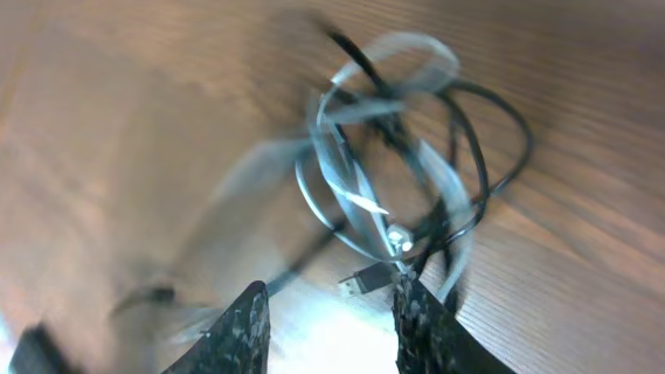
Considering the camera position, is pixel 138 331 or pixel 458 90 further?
pixel 138 331

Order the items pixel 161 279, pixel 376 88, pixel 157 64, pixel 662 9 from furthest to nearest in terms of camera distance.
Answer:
pixel 157 64, pixel 161 279, pixel 376 88, pixel 662 9

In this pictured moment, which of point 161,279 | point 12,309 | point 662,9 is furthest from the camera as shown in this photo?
point 12,309

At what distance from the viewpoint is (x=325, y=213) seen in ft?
1.06

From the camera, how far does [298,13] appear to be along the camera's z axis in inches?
14.41

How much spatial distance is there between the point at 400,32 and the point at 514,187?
154 mm

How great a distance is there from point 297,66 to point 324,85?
40 mm

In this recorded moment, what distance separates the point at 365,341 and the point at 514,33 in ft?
0.83

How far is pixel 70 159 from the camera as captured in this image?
53.5 cm

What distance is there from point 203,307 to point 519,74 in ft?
1.13

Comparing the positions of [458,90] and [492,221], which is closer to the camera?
[492,221]

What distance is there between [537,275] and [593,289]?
30 millimetres

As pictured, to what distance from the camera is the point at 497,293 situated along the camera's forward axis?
25.5 cm

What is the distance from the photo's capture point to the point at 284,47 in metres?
0.37

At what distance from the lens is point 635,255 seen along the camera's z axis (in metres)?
0.22

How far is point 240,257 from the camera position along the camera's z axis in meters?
0.36

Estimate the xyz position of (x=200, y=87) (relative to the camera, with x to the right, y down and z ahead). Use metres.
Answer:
(-0.149, -0.113, 0.421)

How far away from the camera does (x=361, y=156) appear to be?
31.5cm

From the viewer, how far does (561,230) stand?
0.794 ft

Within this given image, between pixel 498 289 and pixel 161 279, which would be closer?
pixel 498 289

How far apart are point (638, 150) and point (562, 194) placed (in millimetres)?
48

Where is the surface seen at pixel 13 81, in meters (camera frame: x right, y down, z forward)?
(-0.581, -0.193, 0.665)

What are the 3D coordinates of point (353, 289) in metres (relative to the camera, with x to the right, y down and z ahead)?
(0.017, 0.081, 0.304)
